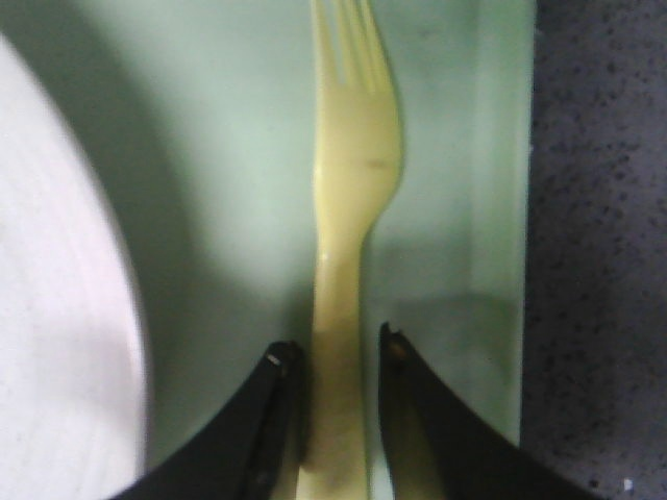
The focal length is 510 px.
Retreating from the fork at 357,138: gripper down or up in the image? down
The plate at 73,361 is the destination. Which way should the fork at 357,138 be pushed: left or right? left
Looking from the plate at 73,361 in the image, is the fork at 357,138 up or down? up
